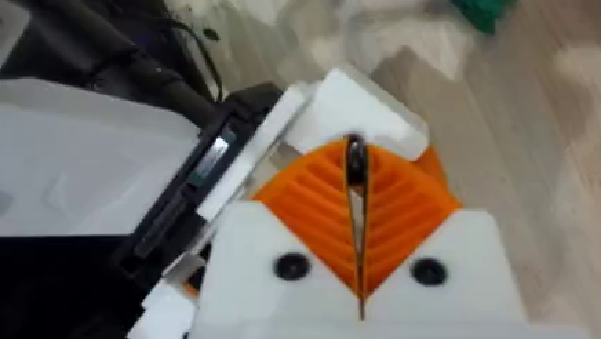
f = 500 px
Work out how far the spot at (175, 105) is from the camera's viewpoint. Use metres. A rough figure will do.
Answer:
Roughly 0.25 metres from the viewpoint.
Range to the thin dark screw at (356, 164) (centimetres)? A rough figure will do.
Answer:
That's 18 centimetres.
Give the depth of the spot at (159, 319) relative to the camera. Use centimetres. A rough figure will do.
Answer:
Looks like 26 centimetres.
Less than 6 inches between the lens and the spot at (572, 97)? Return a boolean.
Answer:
false
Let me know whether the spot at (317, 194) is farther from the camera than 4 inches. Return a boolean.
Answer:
true
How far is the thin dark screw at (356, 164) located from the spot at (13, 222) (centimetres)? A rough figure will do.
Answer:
I'd say 13 centimetres.
